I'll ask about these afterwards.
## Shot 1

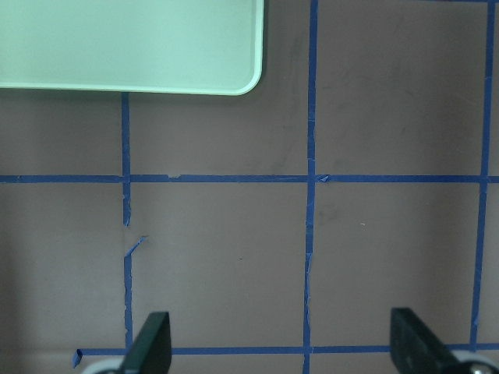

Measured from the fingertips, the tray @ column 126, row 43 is 42 cm away.
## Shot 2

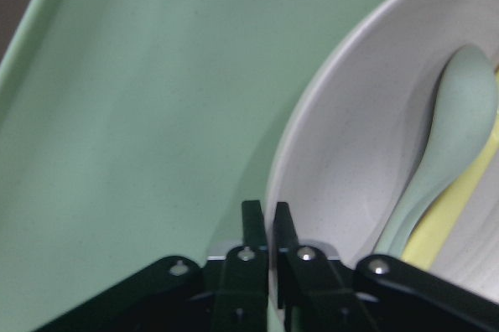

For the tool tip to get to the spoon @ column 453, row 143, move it 8 cm to the right, 3 cm up and 2 cm forward.
